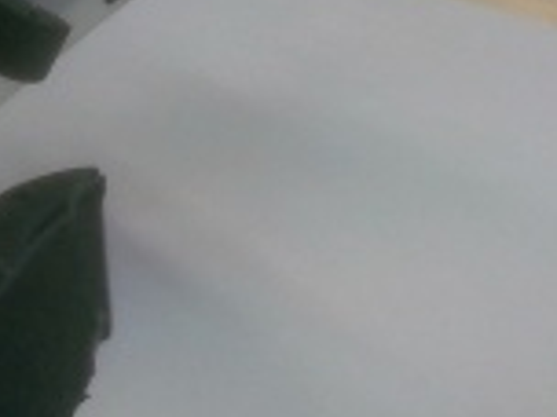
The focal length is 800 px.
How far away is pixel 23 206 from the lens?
0.085 meters

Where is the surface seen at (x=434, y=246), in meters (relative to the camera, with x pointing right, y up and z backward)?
(0.063, -0.015, -0.318)

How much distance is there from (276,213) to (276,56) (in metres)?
0.151

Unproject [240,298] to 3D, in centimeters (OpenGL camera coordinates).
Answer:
(-1.4, -3.3, -30.4)

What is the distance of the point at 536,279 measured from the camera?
0.976 feet

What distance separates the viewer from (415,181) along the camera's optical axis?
35.5 cm

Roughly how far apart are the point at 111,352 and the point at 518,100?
242mm

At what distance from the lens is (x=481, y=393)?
10.13 inches

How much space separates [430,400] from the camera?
0.845 ft

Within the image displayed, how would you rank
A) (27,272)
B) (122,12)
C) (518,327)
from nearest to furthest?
(27,272)
(518,327)
(122,12)

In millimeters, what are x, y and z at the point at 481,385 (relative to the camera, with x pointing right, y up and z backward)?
(67, -58, -260)

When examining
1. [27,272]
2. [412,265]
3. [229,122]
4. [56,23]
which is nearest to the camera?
[27,272]

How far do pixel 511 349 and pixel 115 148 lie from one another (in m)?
0.219

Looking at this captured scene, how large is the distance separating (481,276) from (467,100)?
13.7cm

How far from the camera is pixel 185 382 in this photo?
0.898 feet

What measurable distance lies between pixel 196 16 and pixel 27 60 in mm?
294

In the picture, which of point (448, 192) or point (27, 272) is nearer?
point (27, 272)

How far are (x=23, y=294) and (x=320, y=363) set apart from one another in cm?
20.9

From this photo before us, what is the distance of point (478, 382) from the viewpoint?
0.261m

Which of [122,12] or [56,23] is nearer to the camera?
[56,23]

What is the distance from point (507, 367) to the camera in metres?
0.264

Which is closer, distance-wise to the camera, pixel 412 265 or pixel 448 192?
pixel 412 265

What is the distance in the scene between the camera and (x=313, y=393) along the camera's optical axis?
264mm
